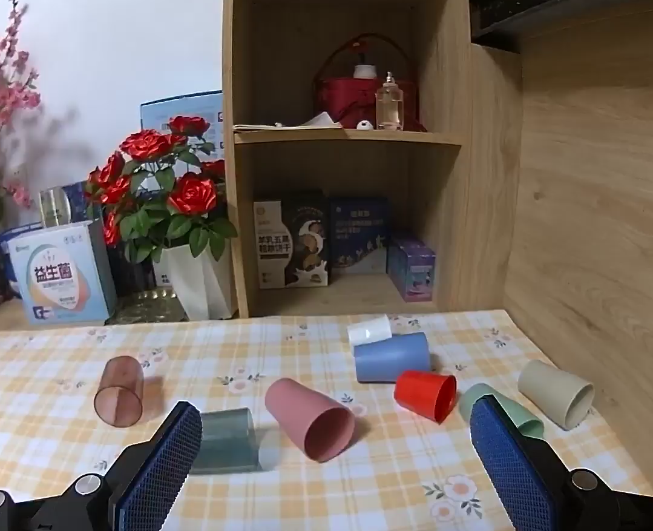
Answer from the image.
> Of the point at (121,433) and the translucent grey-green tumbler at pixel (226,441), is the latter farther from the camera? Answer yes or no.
No
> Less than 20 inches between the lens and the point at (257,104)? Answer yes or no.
No
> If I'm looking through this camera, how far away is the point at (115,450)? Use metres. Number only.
0.379
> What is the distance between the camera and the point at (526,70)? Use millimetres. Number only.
575
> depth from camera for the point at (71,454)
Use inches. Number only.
14.1
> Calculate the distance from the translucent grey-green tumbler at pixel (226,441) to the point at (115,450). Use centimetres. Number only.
17.6
